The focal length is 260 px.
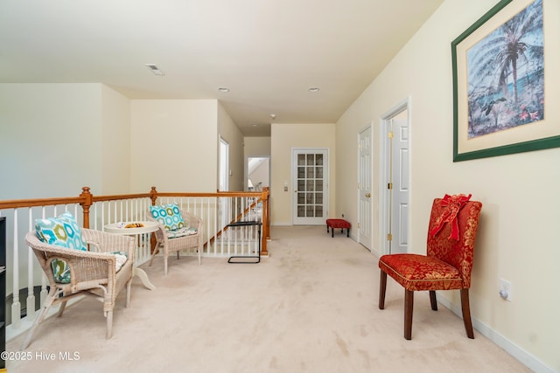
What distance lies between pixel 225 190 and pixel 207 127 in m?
1.69

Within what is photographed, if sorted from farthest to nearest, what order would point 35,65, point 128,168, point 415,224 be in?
1. point 128,168
2. point 35,65
3. point 415,224

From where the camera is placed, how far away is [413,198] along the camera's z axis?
9.16ft

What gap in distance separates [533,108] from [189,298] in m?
2.96

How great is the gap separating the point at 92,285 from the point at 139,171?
141 inches

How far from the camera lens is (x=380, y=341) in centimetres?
181

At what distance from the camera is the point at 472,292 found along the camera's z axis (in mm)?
2010

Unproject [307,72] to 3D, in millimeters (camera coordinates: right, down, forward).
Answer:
(388, -1600, 3658)

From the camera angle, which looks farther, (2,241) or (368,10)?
(368,10)

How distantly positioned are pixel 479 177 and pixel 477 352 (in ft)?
3.85

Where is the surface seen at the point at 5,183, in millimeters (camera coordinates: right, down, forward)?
(-4314, -41, 4090)

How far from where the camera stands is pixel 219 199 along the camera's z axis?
4934mm

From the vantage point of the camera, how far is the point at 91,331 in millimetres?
1928

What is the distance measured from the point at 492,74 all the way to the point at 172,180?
4852 mm

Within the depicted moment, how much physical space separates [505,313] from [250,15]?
3.07m

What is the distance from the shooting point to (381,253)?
150 inches

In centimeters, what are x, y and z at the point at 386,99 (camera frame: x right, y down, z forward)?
(144, -118, 352)

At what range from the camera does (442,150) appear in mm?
2322

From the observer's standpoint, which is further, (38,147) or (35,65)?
(38,147)

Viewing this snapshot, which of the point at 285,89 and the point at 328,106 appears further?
the point at 328,106

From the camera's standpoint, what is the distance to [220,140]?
17.6 ft

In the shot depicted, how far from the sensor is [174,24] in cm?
255

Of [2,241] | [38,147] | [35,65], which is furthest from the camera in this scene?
[38,147]
